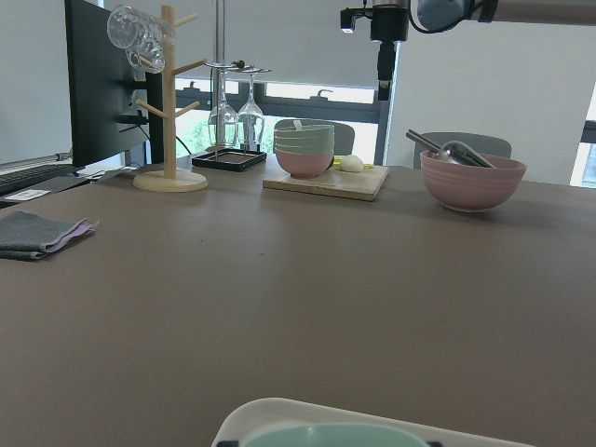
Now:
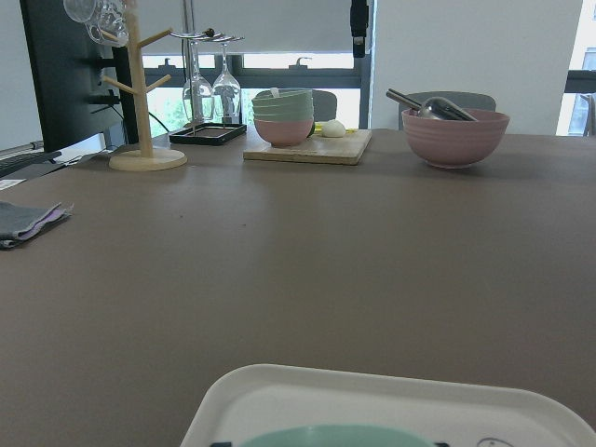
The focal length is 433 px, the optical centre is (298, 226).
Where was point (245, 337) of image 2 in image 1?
[261, 368]
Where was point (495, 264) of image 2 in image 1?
[508, 314]
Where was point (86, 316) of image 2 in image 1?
[107, 333]
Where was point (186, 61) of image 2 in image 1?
[214, 89]
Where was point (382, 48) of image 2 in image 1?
[401, 87]
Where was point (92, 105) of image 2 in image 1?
[121, 124]
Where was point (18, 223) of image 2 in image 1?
[45, 235]
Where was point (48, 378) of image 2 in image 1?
[71, 393]
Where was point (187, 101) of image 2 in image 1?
[212, 126]
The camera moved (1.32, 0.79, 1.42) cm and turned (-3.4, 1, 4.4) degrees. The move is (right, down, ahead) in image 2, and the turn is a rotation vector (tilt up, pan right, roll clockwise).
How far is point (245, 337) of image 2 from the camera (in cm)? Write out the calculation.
In image 1: (261, 368)
Lens distortion: small
Without the rotation = (261, 368) rotated by (3.4, -1, -4.4) degrees = (264, 343)
Disparity in x = 264 − 245 = 19 px
Pixels from centre = 264 − 298 = -34 px
Depth = (focal length × move right − pixels from centre × move ahead) / disparity = (433 × 1.32 − (-34) × 1.42) / 19 = (571.56 − (-48.28)) / 19 = 619.84 / 19 = 32.6 cm
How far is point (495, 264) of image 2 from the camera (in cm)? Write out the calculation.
In image 1: (508, 314)
Lens distortion: small
Without the rotation = (508, 314) rotated by (3.4, -1, -4.4) degrees = (502, 271)
Disparity in x = 502 − 495 = 7 px, too small to triangulate
Depth by eye ≈ 44.8 cm
